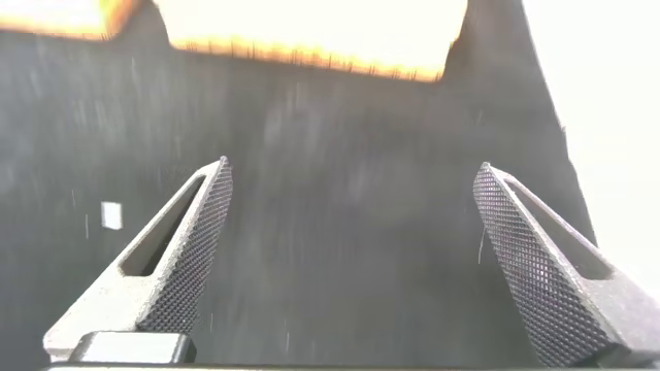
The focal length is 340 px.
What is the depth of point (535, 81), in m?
0.45
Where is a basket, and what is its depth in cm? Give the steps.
Location: (308, 41)
Endpoints: (170, 41), (453, 41)
Size in pixels = 453 - 170 = 283 px
True size: about 38.4 cm
Distance = focal length * true size / size in pixels = 340 * 38.4 / 283 = 46.1 cm
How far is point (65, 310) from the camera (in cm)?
29.1
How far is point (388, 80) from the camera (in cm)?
44.5
